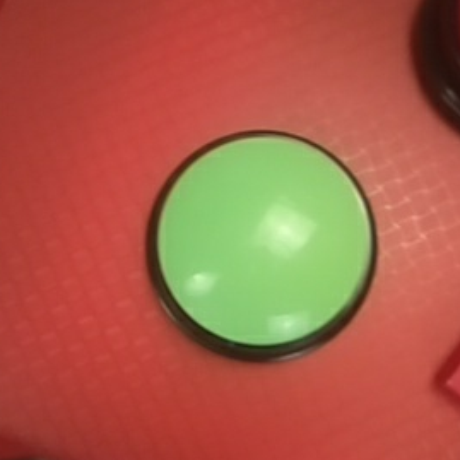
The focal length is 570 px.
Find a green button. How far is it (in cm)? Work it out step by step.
Pixel: (262, 243)
Edges: (261, 132), (261, 359)
Size in the image = 359 − 132 = 227 px
Actual size ≈ 7.8 cm
Distance from the camera = focal length × actual size / size in the image = 570 × 7.8 / 227 = 19.6 cm
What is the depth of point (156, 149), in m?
0.217
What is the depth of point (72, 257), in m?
0.214
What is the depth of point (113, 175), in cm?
21.6
